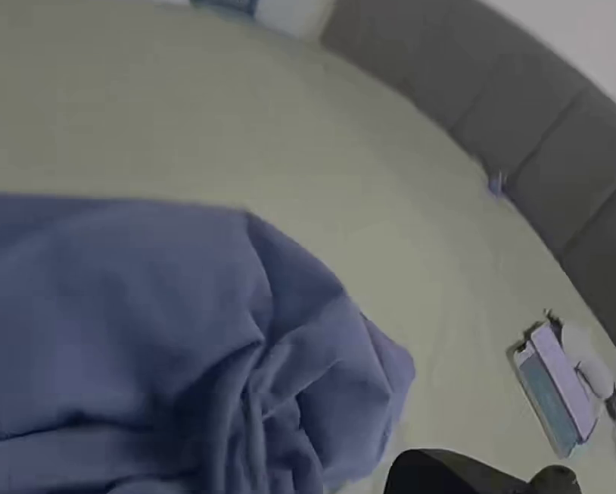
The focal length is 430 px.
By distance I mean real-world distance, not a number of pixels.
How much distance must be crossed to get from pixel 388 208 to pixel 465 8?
57.4 centimetres

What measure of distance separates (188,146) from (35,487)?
323mm

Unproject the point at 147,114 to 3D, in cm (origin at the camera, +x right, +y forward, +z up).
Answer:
(-15.3, 39.1, 13.4)

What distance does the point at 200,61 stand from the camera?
566mm

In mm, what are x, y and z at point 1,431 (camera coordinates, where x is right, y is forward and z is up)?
(-120, 134, -79)

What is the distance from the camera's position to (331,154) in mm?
531

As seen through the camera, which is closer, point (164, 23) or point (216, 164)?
point (216, 164)

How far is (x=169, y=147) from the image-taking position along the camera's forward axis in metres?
0.368

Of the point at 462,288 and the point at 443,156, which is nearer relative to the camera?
the point at 462,288

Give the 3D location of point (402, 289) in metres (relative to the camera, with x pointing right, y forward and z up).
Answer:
(0.091, 0.411, -0.039)

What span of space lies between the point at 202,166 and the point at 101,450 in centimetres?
27.6

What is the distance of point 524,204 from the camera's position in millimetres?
736

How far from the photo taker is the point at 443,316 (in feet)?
1.389

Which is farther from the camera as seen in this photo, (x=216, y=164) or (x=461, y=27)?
(x=461, y=27)

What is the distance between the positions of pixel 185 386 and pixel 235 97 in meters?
0.428

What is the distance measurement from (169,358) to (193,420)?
0.097 ft

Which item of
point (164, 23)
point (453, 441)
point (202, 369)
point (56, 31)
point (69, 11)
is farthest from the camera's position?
point (164, 23)

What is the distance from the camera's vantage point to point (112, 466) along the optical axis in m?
0.147

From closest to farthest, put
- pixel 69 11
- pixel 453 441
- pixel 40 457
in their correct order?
1. pixel 40 457
2. pixel 453 441
3. pixel 69 11

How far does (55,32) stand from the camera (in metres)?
0.439

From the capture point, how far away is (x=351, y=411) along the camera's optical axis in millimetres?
216

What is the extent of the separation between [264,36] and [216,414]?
840 millimetres

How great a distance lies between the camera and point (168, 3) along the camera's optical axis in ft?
2.497
